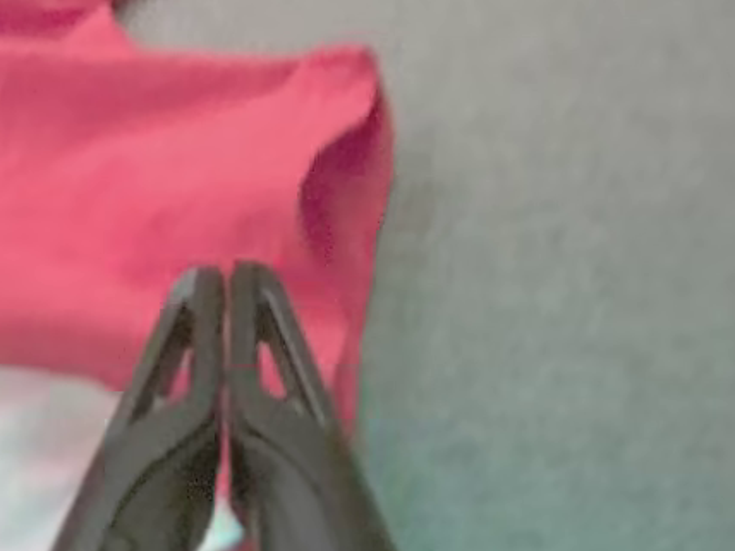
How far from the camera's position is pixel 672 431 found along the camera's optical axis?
156 mm

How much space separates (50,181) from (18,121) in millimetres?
20

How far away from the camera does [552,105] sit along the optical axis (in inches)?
8.11

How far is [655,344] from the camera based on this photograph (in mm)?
166

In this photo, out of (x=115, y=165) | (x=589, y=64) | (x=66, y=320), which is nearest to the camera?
(x=66, y=320)

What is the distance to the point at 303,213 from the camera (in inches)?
6.30

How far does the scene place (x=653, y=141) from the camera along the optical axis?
0.199 meters

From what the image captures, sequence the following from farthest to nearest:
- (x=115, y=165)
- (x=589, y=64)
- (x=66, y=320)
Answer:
(x=589, y=64), (x=115, y=165), (x=66, y=320)

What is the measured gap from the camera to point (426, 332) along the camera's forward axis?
0.548 feet

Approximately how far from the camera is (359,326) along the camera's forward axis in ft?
0.527

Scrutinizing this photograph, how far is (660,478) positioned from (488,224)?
0.059 m

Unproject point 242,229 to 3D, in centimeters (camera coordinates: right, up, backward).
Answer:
(-2.2, 0.8, -15.0)

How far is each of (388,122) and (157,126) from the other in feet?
0.169

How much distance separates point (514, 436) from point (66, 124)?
116 millimetres

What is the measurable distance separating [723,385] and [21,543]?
123 mm

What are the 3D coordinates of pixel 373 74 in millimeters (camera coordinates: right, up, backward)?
(1, 42, -178)

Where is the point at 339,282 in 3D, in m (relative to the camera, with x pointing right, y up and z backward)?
(-0.005, -0.001, -0.158)

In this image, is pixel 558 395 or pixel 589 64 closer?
pixel 558 395

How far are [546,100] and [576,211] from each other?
0.115 ft

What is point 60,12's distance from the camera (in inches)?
8.57

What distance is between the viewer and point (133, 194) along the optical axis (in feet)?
0.545

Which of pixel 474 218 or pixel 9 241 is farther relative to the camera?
pixel 474 218
